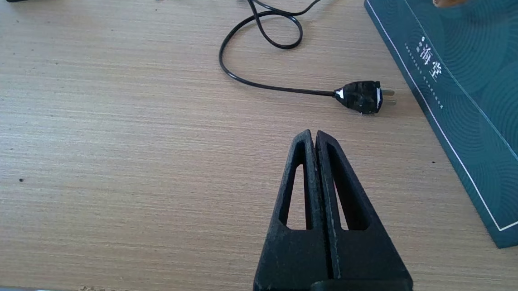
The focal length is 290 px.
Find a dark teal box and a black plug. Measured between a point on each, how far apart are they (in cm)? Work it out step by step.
Dark teal box: pixel (484, 52), depth ≈ 20.5 cm
Black plug: pixel (359, 95), depth ≈ 26.7 cm
Offset across the image ≈ 7.7 cm
Depth offset = 26.7 - 20.5 = 6.2 cm
Total distance = √(offset across the image² + depth offset²) = √(7.7² + 6.2²) = 9.9 cm
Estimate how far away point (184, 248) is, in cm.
21.2
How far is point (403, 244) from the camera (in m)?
0.219
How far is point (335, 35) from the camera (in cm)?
33.7
